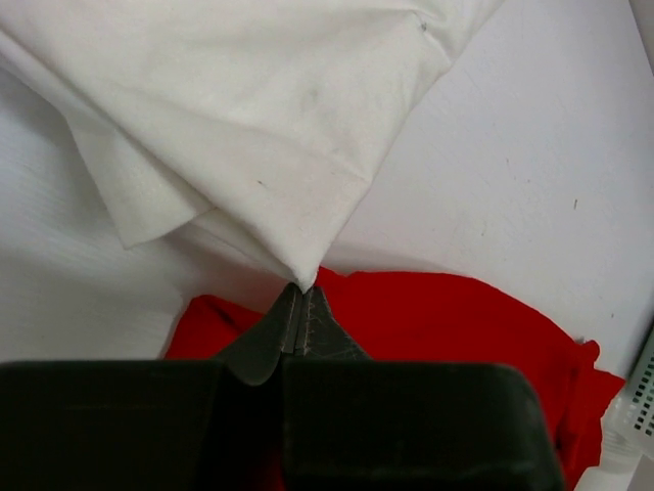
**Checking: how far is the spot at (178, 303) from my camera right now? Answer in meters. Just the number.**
0.198

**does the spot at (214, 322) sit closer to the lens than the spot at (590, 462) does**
yes

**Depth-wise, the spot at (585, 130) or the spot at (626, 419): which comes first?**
spot at (585, 130)

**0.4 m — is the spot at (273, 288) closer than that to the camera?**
yes

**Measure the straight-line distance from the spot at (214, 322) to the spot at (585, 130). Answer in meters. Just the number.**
0.367

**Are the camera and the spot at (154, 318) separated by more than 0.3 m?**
no

